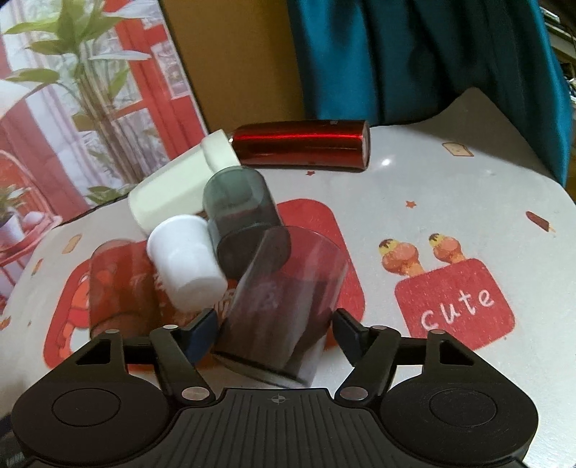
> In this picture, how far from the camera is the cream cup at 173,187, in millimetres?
Roughly 257 millimetres from the viewpoint.
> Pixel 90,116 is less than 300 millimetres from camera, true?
No.
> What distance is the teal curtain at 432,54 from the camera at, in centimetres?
Close to 26.4 centimetres.
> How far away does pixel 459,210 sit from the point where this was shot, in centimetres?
It's roughly 23.0 centimetres from the lens.
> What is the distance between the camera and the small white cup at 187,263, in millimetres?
I'd say 196 millimetres.
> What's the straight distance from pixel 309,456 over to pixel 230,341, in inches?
That's roughly 3.1 inches.
